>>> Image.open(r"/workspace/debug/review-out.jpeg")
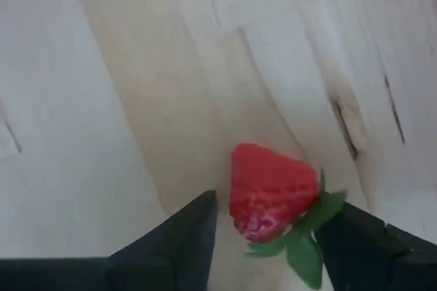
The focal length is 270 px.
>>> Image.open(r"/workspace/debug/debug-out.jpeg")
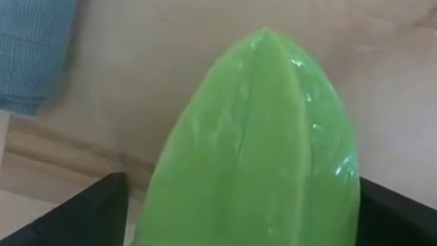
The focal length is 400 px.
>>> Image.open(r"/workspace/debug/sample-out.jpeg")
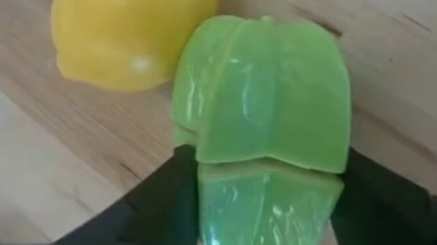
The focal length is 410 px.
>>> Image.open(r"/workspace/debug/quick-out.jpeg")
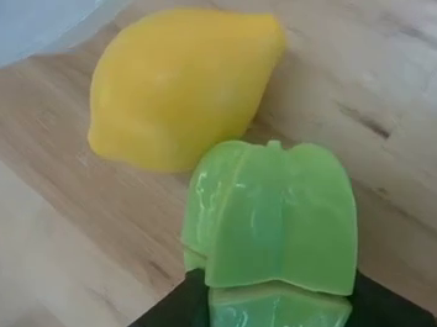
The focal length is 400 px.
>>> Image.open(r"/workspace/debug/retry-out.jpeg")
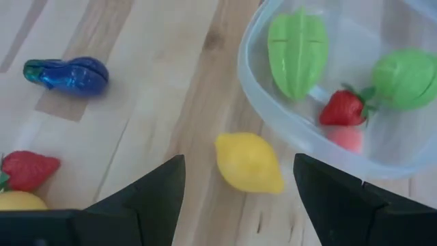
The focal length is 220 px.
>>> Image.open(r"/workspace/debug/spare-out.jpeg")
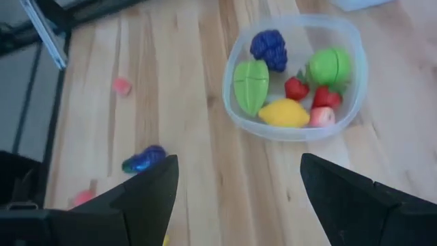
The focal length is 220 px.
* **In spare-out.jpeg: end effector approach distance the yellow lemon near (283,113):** 15.9 cm.
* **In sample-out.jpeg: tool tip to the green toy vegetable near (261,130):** 2.3 cm.
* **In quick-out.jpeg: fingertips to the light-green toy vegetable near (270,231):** Left 0.3 cm, up 2.1 cm, back 1.5 cm.
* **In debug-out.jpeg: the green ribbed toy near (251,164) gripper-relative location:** Right 0.1 cm, up 2.0 cm, back 2.8 cm.
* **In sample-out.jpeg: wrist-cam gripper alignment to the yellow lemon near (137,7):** Left 3.3 cm, up 3.9 cm.
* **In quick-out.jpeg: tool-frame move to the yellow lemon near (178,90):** Left 2.5 cm, up 4.9 cm, forward 1.0 cm.
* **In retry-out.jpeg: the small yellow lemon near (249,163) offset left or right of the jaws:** Right 1.1 cm.
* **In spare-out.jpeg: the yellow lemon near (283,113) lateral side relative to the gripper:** Right.
